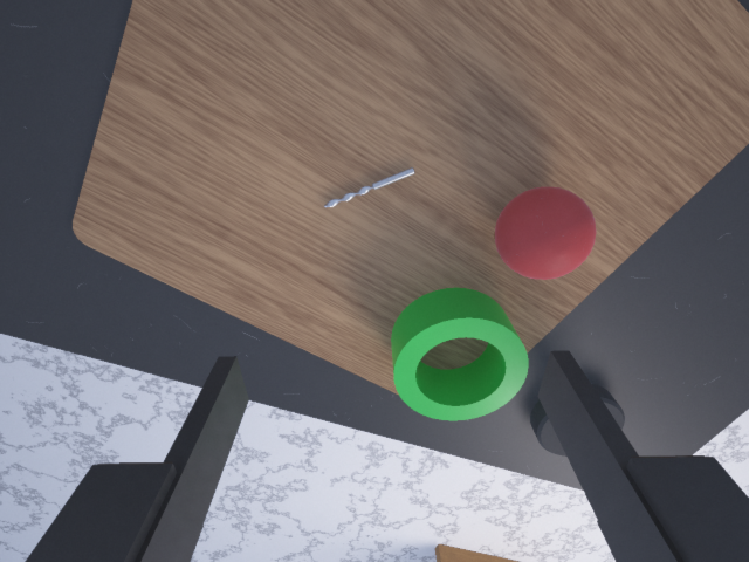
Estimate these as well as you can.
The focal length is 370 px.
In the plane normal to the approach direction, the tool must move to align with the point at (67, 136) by 0.229 metres to the left and 0.024 metres up.
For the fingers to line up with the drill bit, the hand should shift 0.006 metres to the left.
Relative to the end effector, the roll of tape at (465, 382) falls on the right.
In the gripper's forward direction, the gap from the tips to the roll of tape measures 0.182 metres.
